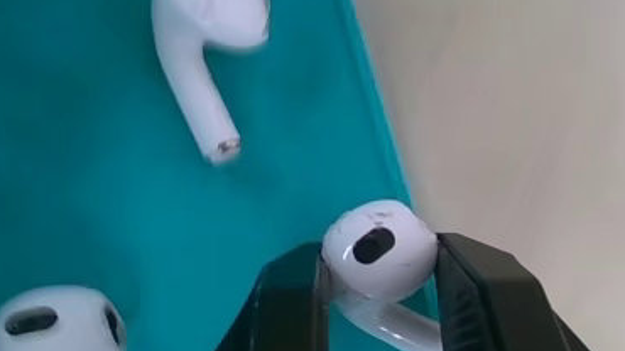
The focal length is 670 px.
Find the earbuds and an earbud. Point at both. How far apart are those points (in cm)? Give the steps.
Earbuds: pixel (208, 29), depth ≈ 14.2 cm
Earbud: pixel (377, 255), depth ≈ 9.4 cm
Offset across the image ≈ 5.6 cm
Depth offset = 14.2 − 9.4 = 4.8 cm
Total distance = √(offset across the image² + depth offset²) = √(5.6² + 4.8²) = 7.4 cm
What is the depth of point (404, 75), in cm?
16.3
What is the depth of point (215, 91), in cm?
14.6
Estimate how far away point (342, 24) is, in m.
0.159
